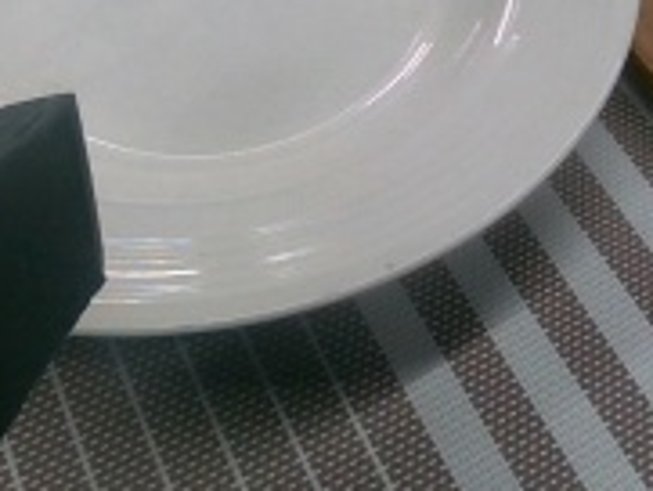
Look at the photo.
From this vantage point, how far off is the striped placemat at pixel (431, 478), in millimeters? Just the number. 161
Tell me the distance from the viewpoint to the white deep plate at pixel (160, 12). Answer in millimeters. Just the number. 208
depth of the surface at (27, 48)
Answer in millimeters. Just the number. 204
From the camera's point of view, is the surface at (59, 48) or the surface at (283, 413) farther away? surface at (59, 48)
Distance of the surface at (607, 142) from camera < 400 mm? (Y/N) Y
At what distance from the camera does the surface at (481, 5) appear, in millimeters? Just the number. 188
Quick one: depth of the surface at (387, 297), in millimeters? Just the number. 178
